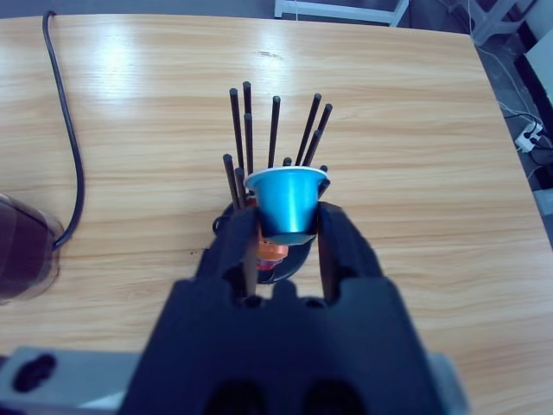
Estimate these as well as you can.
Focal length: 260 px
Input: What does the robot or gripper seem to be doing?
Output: It seems to be moving a coffee capsule to or from a holder with upright black rods.
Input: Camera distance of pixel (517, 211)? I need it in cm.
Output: Its depth is about 36.0 cm.
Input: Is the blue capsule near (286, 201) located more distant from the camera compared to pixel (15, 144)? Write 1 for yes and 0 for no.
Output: 0
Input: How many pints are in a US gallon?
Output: Eight pints.
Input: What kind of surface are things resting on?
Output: They are on a table with a light wood-grain top.
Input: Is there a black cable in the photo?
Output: Yes, a black cable curves along the left side.
